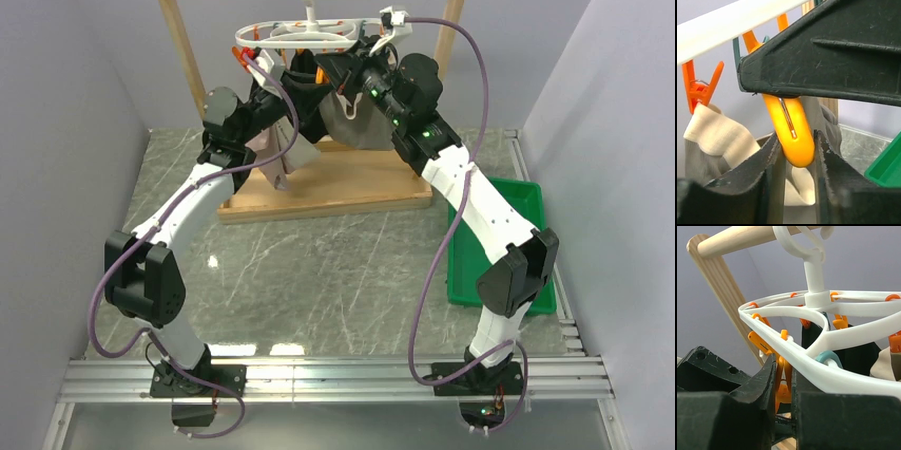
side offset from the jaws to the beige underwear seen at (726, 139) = left: 70 mm
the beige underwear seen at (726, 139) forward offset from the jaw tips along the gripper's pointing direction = 40 mm
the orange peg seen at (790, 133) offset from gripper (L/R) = left: 4 mm
